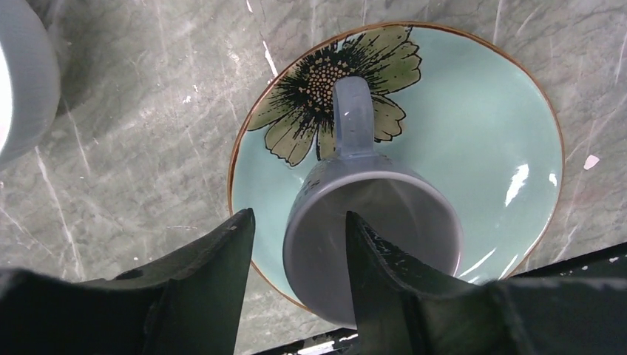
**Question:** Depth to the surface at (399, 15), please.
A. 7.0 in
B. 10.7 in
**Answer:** A

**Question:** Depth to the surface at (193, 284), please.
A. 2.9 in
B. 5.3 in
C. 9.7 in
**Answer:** A

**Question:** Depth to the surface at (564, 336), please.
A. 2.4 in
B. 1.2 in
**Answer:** B

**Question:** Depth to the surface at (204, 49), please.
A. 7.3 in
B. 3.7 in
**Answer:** A

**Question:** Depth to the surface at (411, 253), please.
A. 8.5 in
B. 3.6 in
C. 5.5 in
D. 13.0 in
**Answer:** C

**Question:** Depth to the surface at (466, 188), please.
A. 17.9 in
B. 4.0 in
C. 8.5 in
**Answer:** C

